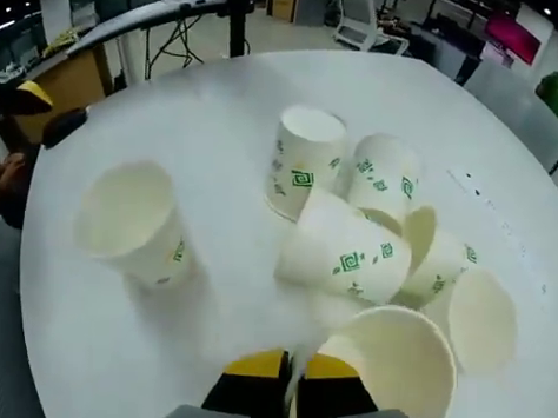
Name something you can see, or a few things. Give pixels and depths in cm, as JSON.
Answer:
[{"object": "white counter", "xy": [206, 105], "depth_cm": 33.3}]

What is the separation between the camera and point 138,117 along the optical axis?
1.031ft

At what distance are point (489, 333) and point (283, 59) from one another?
569 mm

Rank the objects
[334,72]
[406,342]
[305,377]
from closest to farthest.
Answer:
[305,377], [406,342], [334,72]

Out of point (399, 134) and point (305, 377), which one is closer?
point (305, 377)

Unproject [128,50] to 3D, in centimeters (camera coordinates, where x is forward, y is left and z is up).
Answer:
(121.9, 104.9, 112.8)

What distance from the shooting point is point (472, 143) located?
0.383m

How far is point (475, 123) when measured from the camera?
0.456 m

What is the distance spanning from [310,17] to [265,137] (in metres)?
4.668

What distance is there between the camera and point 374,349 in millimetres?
112

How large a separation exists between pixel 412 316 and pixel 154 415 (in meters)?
0.186

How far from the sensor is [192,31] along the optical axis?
9.750 feet

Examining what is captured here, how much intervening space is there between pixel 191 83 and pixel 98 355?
42.2 centimetres

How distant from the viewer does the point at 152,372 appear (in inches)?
5.32

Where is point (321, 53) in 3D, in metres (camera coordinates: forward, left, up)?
(0.534, -0.104, 0.399)

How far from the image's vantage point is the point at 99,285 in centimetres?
16.8

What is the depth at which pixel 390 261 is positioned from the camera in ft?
0.477

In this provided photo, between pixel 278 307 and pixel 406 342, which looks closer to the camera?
pixel 406 342
